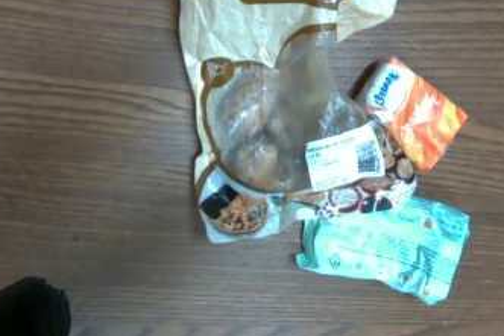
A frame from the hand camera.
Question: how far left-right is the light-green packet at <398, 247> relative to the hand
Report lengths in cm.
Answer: right by 7.4 centimetres

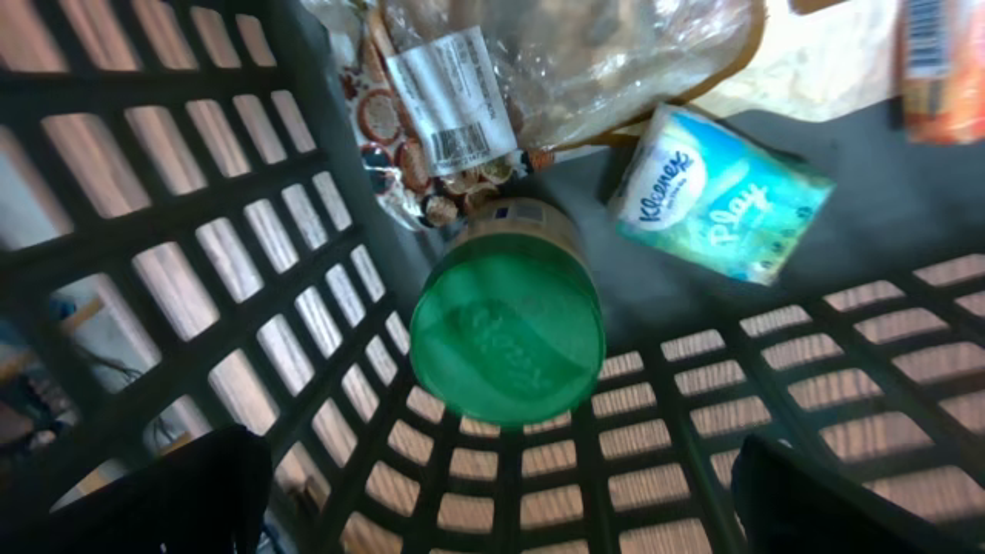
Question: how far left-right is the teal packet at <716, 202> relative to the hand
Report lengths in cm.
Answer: right by 8.8 centimetres

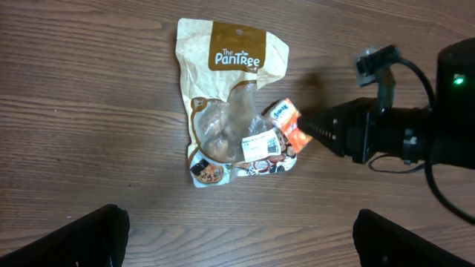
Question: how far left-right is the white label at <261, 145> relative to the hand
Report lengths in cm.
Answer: right by 3.0 centimetres

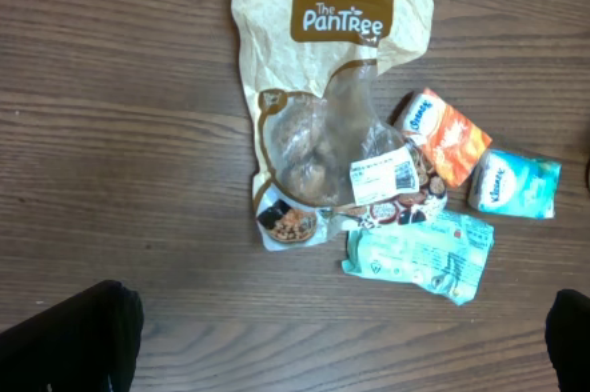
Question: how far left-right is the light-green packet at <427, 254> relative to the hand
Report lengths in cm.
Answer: right by 7.1 centimetres

